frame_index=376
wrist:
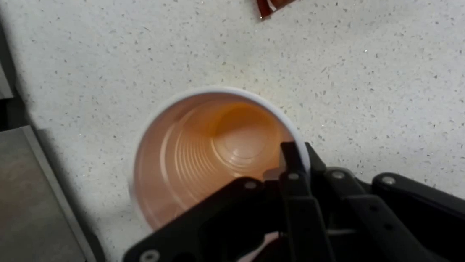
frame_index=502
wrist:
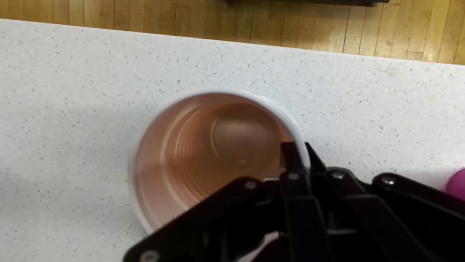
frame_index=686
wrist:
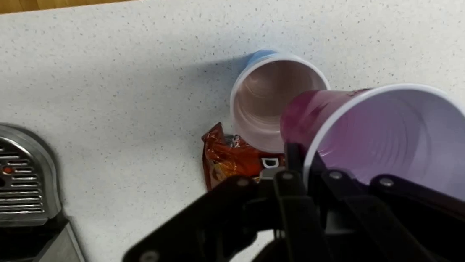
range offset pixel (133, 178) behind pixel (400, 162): 258 millimetres
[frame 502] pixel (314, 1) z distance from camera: 1094 millimetres
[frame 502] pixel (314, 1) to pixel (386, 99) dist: 882 millimetres
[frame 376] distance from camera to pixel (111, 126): 277 millimetres
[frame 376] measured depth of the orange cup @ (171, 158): 203 millimetres
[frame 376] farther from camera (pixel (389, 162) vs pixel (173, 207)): pixel (389, 162)
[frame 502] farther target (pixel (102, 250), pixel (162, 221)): pixel (102, 250)
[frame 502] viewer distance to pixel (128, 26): 1188 millimetres
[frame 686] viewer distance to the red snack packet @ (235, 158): 379 millimetres
